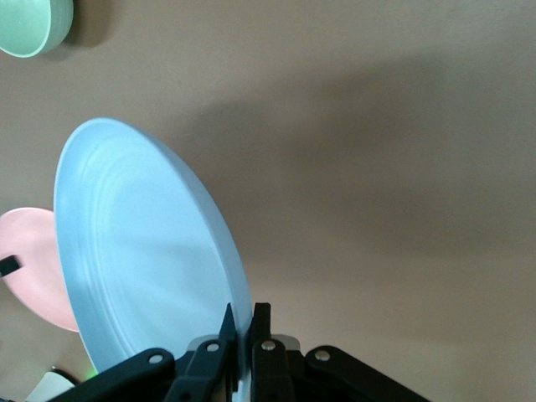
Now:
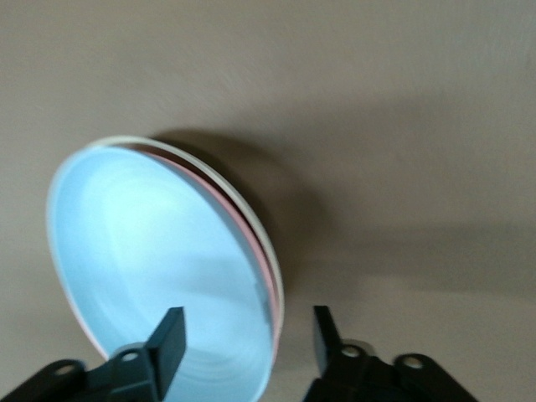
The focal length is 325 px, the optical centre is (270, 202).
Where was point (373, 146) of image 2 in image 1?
[208, 167]
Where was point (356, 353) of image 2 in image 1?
on the gripper
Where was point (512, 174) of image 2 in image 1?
[254, 178]
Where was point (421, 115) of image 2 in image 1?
[221, 155]
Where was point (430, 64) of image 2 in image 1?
[220, 137]
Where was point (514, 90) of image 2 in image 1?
[247, 148]
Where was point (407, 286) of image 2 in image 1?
[232, 225]
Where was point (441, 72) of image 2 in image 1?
[224, 140]
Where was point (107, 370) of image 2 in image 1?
on the gripper
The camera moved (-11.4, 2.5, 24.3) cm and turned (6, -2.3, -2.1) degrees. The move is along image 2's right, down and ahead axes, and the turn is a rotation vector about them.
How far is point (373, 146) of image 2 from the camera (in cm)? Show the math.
In image 1: (208, 167)
Lens distortion: small
With the camera's turn undone = (208, 167) rotated by (-6, 2.3, 2.1) degrees = (222, 199)
Disparity in x = 222 − 373 = -151 px
Pixels from centre = 222 − 270 = -48 px
Depth = (focal length × move right − pixels from centre × move ahead) / disparity = (325 × (-11.4) − (-48) × 24.3) / (-151) = (-3705 − (-1166.4)) / (-151) = -2538.6 / (-151) = 16.8 cm
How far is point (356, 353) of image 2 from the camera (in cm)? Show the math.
In image 1: it moves with the camera, so can't triangulate
Estimated depth ≈ 11.1 cm
